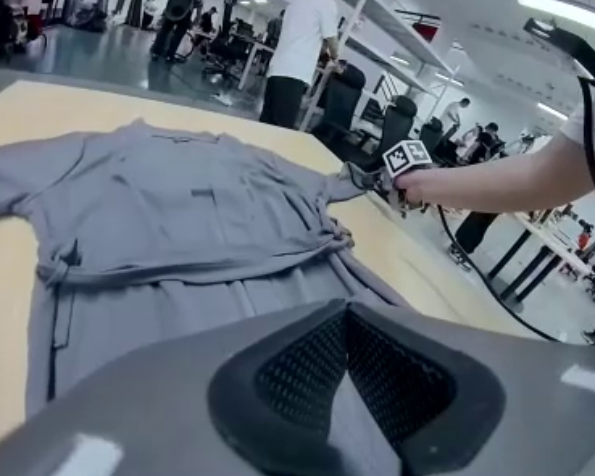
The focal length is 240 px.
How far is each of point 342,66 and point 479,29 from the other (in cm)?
294.8

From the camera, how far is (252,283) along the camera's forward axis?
306 mm

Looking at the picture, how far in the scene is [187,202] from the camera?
362 millimetres

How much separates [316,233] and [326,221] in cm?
4.6

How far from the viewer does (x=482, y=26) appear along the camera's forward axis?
2132 mm

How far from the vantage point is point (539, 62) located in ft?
5.82

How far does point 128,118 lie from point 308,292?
0.56m

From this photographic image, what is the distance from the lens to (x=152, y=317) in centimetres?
22.8

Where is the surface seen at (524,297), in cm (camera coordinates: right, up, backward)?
(231.0, -76.0, -192.5)

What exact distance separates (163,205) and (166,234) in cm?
5.6

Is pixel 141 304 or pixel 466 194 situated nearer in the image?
pixel 141 304

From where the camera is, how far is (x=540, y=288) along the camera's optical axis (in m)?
2.40

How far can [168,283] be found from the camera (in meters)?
0.26

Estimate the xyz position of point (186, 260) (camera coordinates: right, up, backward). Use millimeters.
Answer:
(-125, -28, -274)

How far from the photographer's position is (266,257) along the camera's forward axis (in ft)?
1.08

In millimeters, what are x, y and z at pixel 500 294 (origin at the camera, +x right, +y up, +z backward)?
(1898, -641, -1883)

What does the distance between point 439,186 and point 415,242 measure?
0.17m

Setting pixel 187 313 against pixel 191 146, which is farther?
pixel 191 146

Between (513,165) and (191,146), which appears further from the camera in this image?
(191,146)

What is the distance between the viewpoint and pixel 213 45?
2737 millimetres

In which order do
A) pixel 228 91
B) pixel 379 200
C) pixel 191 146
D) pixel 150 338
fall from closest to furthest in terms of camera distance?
pixel 150 338 < pixel 191 146 < pixel 379 200 < pixel 228 91

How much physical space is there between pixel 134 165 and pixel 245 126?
0.45m

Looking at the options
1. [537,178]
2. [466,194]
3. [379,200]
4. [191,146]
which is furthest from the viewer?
[379,200]
